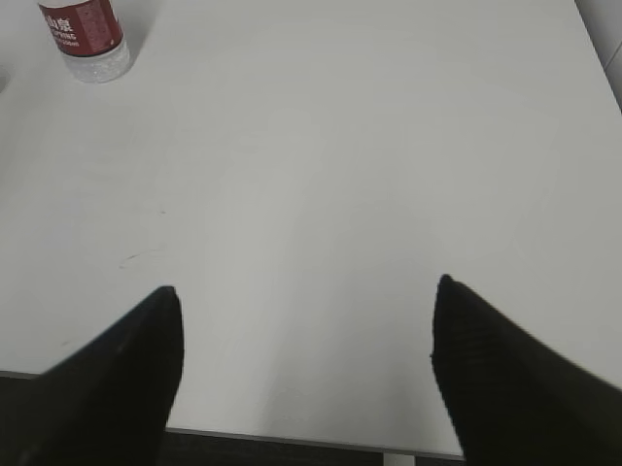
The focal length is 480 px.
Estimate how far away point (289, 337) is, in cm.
32.7
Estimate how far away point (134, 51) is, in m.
0.507
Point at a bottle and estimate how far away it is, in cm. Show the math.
Location: (85, 28)
Edge pixels: (59, 47), (117, 21)
Apparent size = sqrt((117 - 59)^2 + (47 - 21)^2) = 64 px
Physical size: about 5.8 cm
Depth = focal length * physical size / apparent size = 480 * 5.8 / 64 = 43.5 cm
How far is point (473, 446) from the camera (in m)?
0.099
